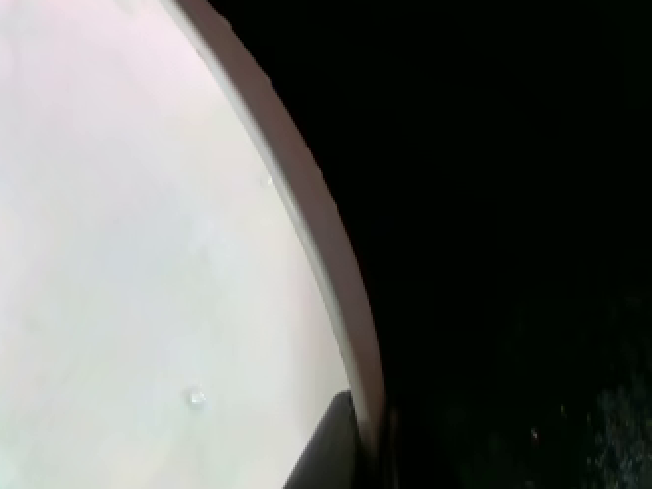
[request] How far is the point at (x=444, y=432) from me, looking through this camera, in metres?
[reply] 0.167 metres
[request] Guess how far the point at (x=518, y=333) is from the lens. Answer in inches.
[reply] 6.2 inches
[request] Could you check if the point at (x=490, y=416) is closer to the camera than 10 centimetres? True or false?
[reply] False
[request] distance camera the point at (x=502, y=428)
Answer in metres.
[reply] 0.162 metres
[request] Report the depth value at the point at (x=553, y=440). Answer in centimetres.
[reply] 15.7 centimetres
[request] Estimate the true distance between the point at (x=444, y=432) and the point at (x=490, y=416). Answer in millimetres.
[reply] 13 millimetres
